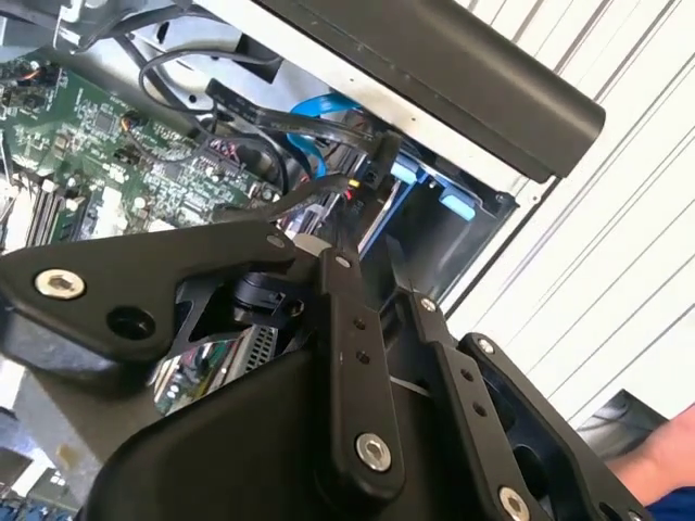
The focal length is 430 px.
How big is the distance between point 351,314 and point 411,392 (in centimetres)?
2.1

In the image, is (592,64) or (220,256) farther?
(592,64)

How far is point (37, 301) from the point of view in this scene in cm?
6.3

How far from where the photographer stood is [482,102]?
16.5cm

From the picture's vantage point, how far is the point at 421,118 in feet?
0.55

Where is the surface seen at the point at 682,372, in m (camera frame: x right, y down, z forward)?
(0.430, 0.146, 0.543)

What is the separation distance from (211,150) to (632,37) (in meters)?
0.31

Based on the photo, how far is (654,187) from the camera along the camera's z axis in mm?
340

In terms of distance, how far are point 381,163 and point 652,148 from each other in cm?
28.4

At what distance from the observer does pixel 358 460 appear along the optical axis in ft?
0.20

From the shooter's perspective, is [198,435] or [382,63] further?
[382,63]

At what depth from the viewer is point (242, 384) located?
0.07 meters

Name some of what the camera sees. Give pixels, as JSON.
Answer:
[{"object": "blue cable", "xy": [327, 106]}]

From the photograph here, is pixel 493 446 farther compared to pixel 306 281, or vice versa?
pixel 306 281

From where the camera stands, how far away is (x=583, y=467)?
85mm

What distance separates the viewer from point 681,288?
0.38 m

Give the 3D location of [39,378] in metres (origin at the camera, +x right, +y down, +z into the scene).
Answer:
(-0.046, 0.018, 0.064)

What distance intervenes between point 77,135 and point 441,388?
1.147 feet
